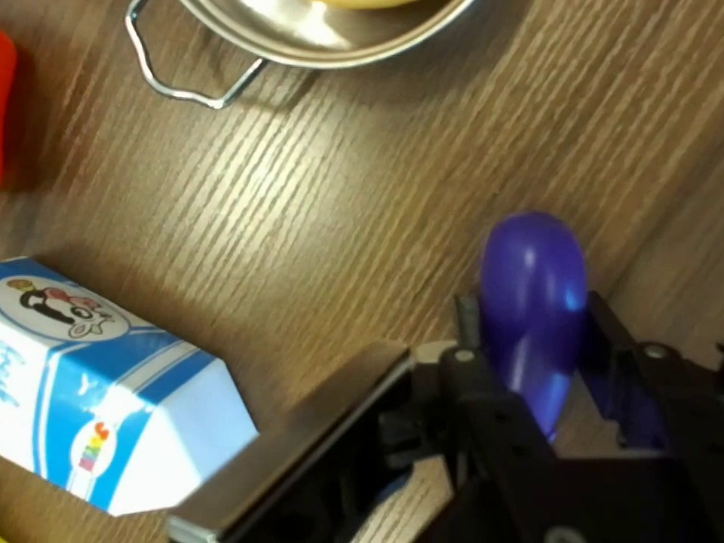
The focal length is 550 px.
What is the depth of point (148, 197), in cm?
18.5
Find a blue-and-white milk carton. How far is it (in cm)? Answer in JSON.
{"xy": [81, 384], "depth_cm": 15.3}
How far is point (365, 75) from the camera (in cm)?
17.0
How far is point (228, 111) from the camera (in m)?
0.18
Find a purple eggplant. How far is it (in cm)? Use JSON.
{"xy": [532, 264], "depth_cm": 14.7}
